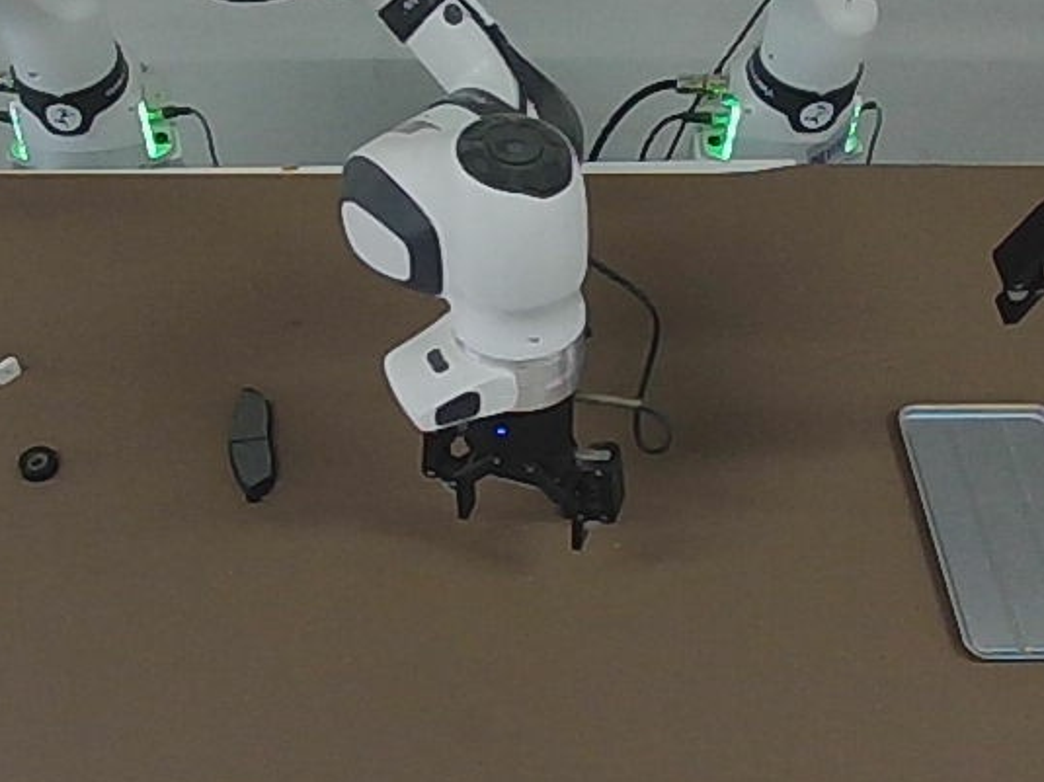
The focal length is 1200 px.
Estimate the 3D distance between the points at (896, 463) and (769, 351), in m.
0.155
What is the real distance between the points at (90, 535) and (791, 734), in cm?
57.7
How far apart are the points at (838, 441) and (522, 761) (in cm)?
40.7
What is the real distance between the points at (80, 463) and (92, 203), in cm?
31.6
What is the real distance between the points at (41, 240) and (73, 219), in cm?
4.2
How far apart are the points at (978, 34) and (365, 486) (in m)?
1.449
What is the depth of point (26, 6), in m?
1.166
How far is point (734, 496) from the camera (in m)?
1.021
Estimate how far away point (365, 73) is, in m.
1.933
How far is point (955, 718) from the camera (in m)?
0.906
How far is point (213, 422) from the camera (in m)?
1.055
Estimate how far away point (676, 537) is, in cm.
99.6
